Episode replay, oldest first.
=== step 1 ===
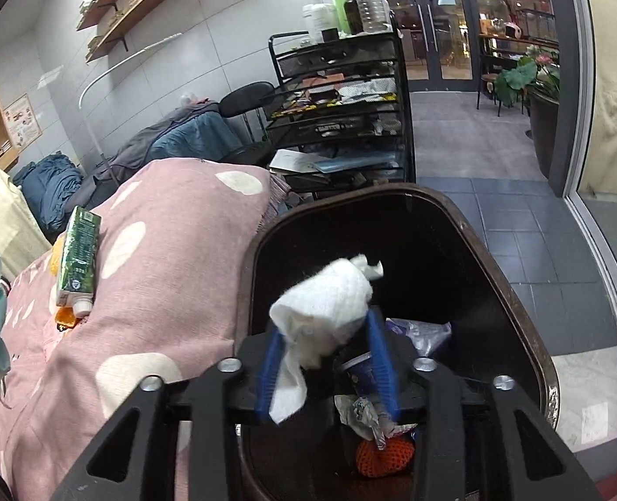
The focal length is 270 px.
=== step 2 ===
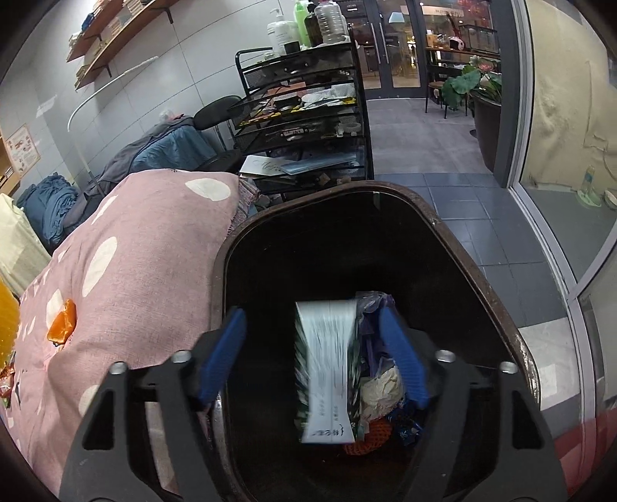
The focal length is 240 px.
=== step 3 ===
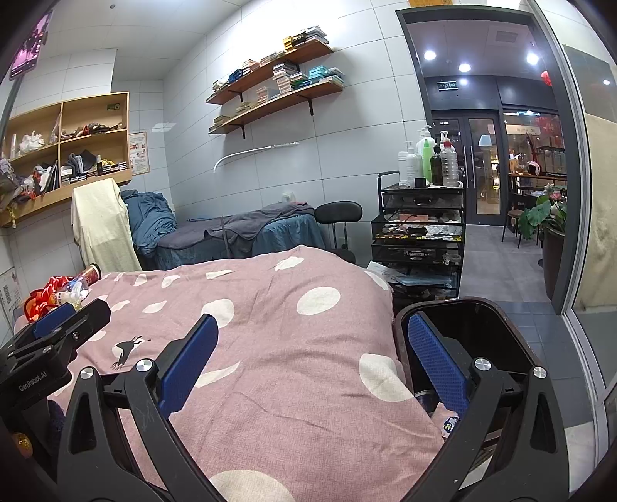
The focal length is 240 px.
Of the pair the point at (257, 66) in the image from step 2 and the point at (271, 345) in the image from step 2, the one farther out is the point at (257, 66) in the image from step 2.
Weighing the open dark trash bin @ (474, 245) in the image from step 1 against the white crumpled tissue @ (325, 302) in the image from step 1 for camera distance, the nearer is the white crumpled tissue.
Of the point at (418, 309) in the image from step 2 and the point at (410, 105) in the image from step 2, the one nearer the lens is the point at (418, 309) in the image from step 2.
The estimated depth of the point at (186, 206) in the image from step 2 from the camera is 9.7in.
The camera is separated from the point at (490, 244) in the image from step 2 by 34.9in.
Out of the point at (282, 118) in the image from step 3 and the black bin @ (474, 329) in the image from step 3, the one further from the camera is the point at (282, 118) in the image from step 3.
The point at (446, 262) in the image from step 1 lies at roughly 9.8in from the camera.
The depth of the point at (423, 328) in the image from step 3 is 3.7in.
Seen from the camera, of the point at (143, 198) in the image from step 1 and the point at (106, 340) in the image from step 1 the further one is the point at (143, 198) in the image from step 1.
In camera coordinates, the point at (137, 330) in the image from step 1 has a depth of 6.1in.
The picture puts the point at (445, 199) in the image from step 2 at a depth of 46.4in.
